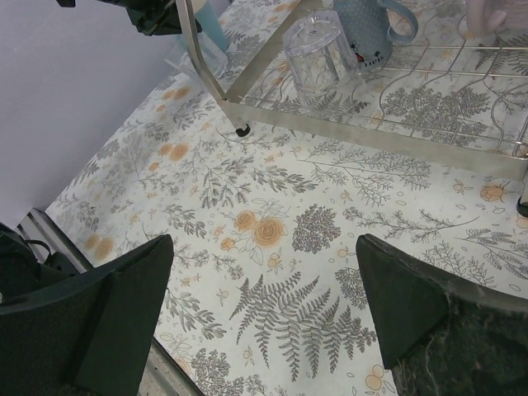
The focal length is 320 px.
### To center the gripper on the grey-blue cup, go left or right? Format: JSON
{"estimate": "right"}

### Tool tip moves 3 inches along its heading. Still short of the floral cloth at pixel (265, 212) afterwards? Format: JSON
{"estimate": true}

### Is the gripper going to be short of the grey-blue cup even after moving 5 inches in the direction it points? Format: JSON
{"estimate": true}

